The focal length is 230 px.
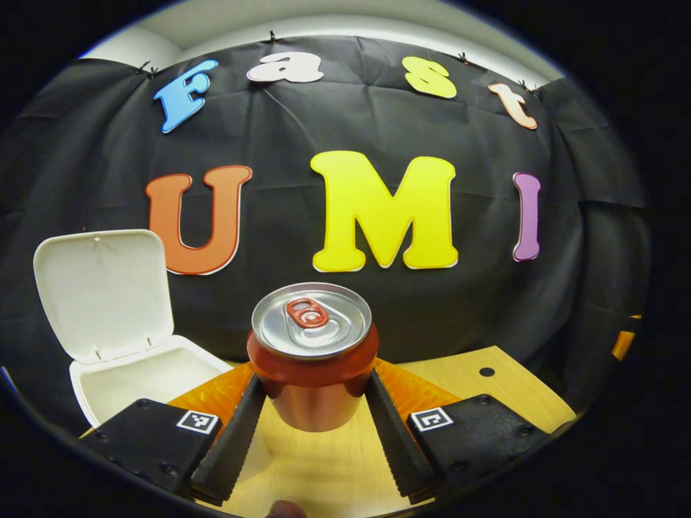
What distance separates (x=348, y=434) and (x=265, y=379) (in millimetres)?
417

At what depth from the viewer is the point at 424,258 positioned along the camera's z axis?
503 mm

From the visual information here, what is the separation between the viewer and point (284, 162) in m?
0.46

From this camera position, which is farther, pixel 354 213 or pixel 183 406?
pixel 354 213

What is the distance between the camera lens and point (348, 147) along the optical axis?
468mm

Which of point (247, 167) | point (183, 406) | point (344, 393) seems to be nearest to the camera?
point (183, 406)

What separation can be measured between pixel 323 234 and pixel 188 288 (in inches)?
13.95

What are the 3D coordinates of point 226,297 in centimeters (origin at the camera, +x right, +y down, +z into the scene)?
(-27.3, 10.1, 47.2)

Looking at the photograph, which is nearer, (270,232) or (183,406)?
(183,406)

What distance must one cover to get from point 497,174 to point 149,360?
0.87 m

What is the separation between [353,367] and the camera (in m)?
0.09

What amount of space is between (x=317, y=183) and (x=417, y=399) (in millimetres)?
471

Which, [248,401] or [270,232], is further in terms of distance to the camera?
[270,232]

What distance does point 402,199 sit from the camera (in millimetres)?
485

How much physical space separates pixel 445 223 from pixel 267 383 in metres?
0.52

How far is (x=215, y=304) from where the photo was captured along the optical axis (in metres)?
0.47

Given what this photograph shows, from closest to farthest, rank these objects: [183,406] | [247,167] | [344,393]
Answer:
[183,406], [344,393], [247,167]

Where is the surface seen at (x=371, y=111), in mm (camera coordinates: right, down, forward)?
(77, -420, 468)

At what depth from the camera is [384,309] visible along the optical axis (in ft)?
1.68

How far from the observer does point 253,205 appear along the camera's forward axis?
45.7 centimetres

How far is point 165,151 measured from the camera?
0.41 m

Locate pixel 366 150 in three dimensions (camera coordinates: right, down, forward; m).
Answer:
(0.053, -0.283, 0.472)

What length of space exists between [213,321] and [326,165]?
495mm
